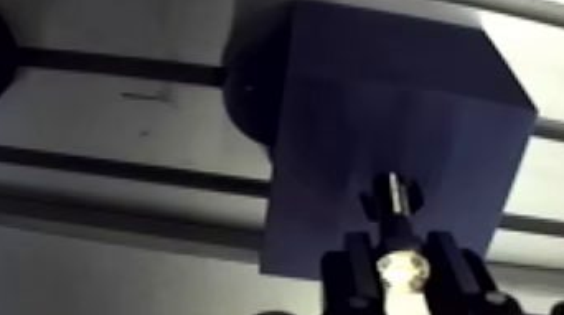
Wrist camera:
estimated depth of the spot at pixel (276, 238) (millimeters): 202
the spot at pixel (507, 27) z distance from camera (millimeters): 233
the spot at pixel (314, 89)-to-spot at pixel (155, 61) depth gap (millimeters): 81
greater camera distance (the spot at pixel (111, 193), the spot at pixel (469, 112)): spot at pixel (111, 193)
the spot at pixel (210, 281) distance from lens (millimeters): 293
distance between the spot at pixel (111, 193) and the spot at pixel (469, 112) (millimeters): 173
